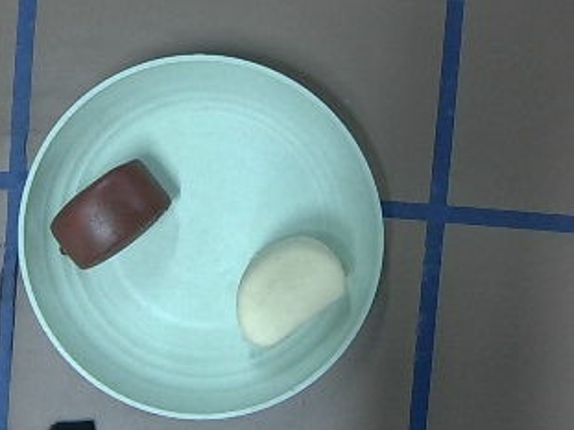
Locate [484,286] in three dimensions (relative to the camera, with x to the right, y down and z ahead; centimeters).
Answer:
(11.3, 4.1, 49.3)

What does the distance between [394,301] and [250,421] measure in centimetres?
10.8

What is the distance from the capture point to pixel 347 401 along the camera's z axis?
504 millimetres

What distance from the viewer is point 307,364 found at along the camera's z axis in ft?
1.580

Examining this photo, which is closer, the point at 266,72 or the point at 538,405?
the point at 266,72

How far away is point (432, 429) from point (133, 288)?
190 mm

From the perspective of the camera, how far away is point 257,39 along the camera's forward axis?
1.570ft

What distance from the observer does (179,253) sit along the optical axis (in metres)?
0.493

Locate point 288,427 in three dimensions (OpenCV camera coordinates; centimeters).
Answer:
(0.1, 12.2, 50.7)

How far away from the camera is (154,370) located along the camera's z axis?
0.495 meters

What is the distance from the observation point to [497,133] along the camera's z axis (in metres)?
0.481

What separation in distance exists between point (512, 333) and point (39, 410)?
27.6 cm

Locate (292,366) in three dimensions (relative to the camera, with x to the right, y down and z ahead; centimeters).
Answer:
(0.3, 8.4, 48.6)

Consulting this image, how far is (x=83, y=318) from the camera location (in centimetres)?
49.1

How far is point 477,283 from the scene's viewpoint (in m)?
0.493

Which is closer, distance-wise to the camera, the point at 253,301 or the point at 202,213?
the point at 253,301

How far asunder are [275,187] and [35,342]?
0.546ft

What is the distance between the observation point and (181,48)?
48.1 cm

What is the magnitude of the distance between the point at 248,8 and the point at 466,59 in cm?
12.7

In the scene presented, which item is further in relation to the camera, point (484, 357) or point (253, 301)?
point (484, 357)

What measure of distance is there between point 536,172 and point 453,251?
2.56 inches
